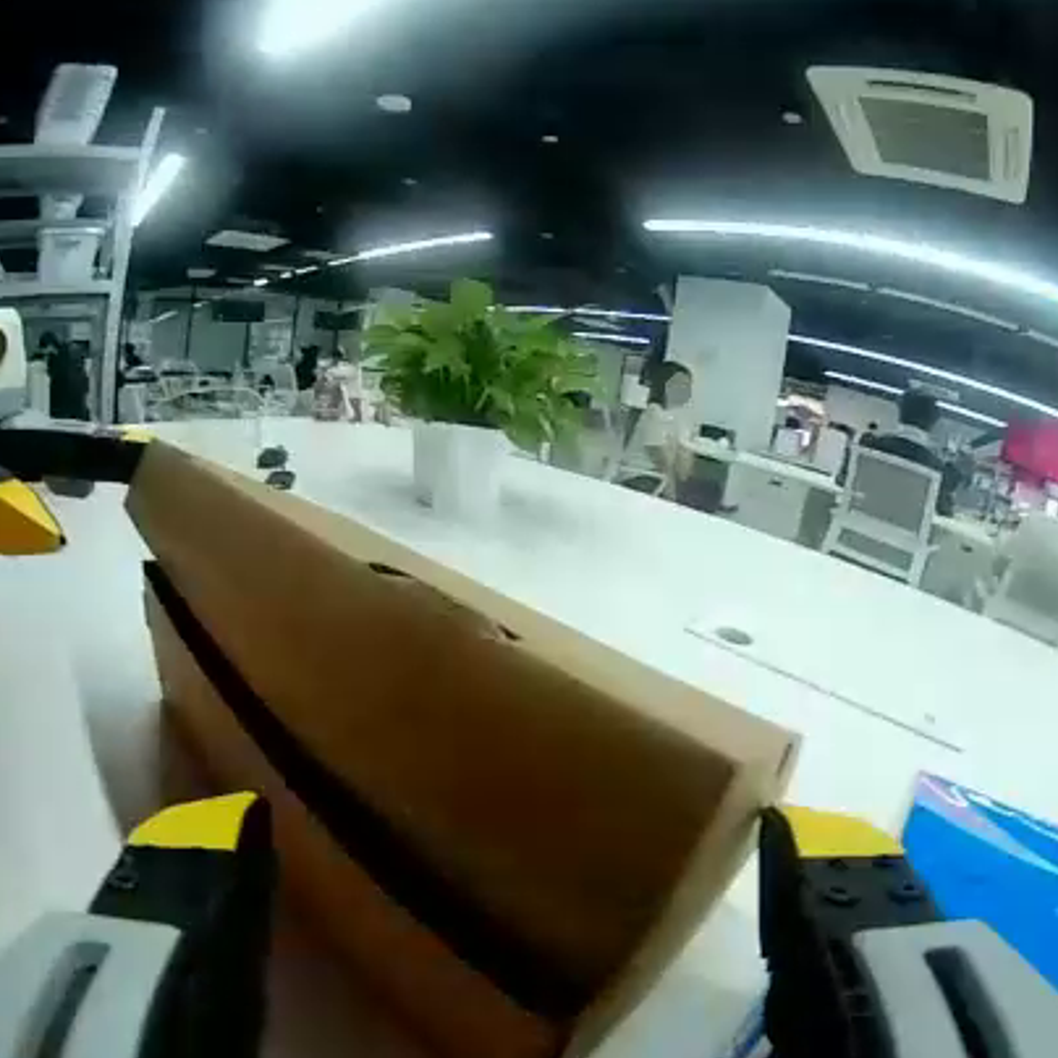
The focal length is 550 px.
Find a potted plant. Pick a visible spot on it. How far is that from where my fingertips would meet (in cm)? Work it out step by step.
Where the fingertips would meet: pixel (542, 790), depth ≈ 12.8 cm
Potted plant: pixel (485, 373), depth ≈ 70.8 cm
Ahead = object depth - fingertip depth = 70.8 - 12.8 = 58.0 cm
Right of the fingertips ≈ -2.6 cm
Down from the fingertips ≈ -31.2 cm
Distance = √(ahead² + right² + down²) = √(58.0² + (-2.6)² + (-31.2)²) = 65.9 cm
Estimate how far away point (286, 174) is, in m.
3.269
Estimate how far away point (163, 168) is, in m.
2.572
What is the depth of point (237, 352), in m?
4.861
